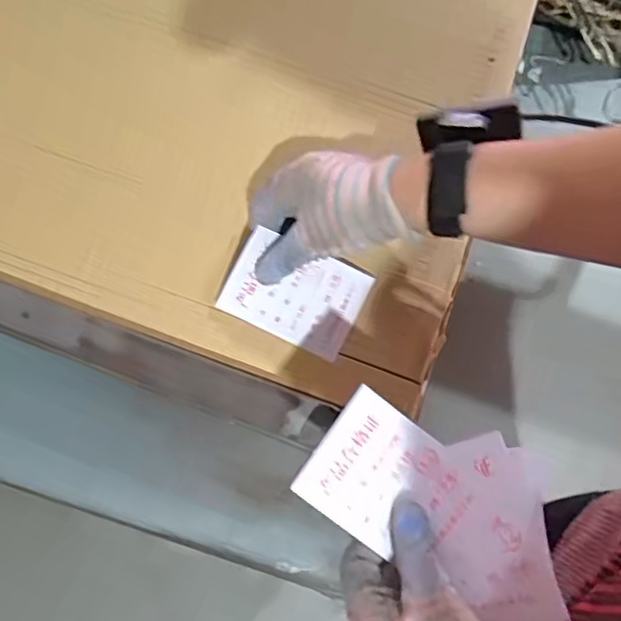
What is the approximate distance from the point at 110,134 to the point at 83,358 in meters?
0.295

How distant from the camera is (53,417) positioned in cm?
54.5

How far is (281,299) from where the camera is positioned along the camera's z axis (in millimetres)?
485

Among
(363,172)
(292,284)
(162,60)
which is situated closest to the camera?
(363,172)

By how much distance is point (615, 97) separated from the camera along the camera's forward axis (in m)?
1.490

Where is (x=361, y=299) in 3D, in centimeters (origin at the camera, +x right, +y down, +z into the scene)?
(4.1, -0.9, 48.6)

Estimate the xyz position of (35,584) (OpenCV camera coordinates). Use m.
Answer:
(-0.799, 0.795, 1.723)

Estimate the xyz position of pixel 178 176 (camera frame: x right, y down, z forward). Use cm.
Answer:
(-14.6, -14.8, 67.1)

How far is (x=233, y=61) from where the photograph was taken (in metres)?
0.586

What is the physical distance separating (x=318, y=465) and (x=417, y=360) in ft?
0.520

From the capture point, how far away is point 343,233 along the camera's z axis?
41.2cm

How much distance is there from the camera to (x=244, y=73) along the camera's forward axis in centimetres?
59.1

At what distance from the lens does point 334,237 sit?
41.7cm

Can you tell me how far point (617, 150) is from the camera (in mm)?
338

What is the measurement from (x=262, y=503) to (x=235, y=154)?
1.183 feet

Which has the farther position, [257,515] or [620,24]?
[620,24]

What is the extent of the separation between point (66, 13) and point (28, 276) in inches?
10.71

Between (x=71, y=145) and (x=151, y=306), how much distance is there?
279mm

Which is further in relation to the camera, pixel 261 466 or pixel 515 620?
pixel 261 466

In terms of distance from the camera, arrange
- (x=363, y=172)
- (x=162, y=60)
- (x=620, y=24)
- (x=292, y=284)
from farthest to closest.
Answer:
(x=620, y=24) → (x=162, y=60) → (x=292, y=284) → (x=363, y=172)

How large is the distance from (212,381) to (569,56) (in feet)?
4.513

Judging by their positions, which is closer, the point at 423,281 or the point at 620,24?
the point at 423,281

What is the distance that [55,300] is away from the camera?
49.1 centimetres
